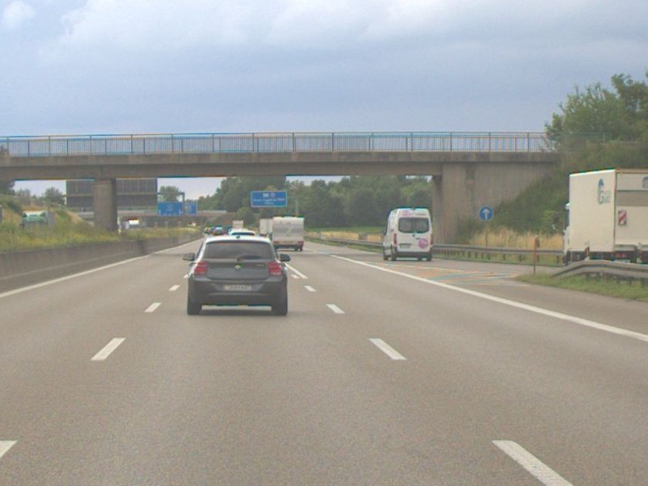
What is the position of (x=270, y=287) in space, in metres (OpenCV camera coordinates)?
(-0.90, 0.74, 44.99)

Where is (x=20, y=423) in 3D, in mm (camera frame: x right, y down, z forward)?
(-2403, 1418, 21064)

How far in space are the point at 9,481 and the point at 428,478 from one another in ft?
8.49

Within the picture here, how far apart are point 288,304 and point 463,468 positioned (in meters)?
28.3

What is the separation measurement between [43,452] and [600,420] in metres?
5.40

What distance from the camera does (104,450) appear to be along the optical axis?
18545 millimetres

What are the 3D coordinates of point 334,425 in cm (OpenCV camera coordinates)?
(8, 142, 2093)

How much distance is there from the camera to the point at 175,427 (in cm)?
2045

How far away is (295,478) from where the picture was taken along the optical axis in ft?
53.9

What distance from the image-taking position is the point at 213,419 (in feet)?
70.1

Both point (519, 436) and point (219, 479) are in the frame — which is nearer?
point (219, 479)

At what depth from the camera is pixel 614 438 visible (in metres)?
19.9

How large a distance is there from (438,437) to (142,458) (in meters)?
2.84

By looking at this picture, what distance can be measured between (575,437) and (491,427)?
970mm

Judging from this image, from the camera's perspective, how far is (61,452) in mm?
18333

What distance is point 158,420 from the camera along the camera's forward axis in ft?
69.9

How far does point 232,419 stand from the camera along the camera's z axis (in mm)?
21369

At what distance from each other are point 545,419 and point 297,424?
7.00 feet

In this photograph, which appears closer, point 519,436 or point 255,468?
point 255,468

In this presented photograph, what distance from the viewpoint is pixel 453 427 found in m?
20.6
